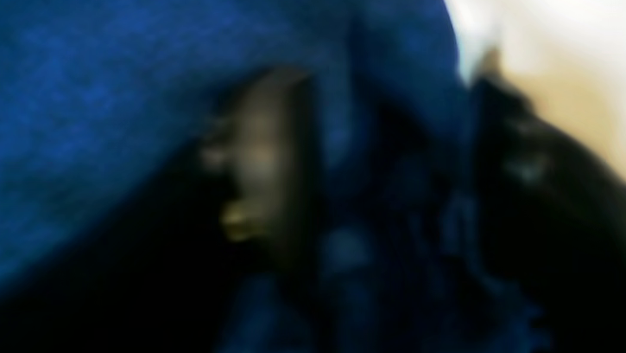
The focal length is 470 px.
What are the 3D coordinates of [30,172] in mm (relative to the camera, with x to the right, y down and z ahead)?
(-60, -1, 113)

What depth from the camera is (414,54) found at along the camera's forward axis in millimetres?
95

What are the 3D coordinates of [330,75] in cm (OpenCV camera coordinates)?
(0.4, -2.1, 10.0)

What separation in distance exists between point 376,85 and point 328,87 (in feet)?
0.03

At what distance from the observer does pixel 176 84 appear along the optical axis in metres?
0.10

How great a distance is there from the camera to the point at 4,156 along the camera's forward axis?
4.45 inches

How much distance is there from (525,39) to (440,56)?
0.075ft

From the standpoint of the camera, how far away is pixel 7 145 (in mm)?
112

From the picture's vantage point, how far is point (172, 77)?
10.4 cm

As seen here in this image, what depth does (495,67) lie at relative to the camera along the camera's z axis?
101 mm

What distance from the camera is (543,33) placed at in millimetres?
99

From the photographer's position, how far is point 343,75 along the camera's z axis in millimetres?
100

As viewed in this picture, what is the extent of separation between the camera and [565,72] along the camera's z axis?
102 millimetres

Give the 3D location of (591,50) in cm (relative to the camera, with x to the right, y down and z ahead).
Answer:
(6.4, -2.9, 9.9)
